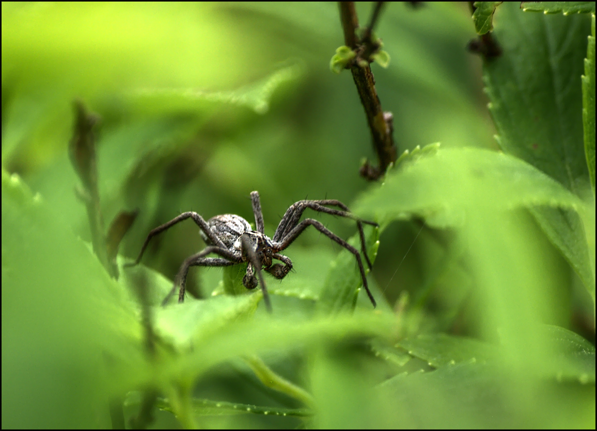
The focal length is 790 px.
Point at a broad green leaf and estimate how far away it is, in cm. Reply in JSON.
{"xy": [261, 335], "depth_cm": 8.7}
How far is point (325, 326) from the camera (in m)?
0.088
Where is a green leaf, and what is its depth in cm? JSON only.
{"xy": [543, 113], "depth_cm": 13.2}
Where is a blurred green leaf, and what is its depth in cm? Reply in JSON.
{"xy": [461, 187], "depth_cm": 9.0}
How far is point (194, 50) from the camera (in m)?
0.110
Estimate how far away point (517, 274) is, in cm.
8.7
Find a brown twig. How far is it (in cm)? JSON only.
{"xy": [92, 193], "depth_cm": 13.1}
